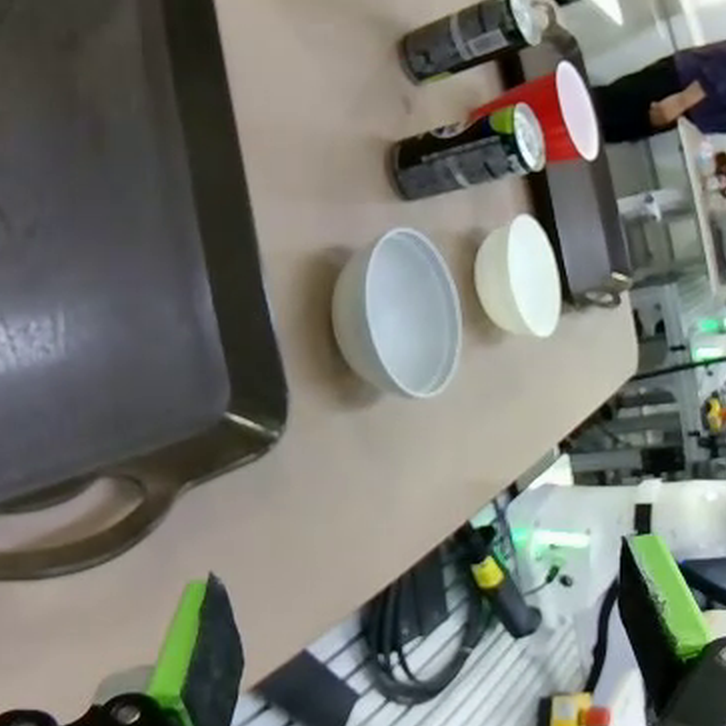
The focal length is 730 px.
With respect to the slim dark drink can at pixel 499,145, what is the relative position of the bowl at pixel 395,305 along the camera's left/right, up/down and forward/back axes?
Left by 75 mm, down by 115 mm, forward by 5 mm.
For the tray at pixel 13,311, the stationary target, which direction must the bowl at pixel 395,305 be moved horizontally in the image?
Left.
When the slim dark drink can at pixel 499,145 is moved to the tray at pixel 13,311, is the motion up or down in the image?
Down.
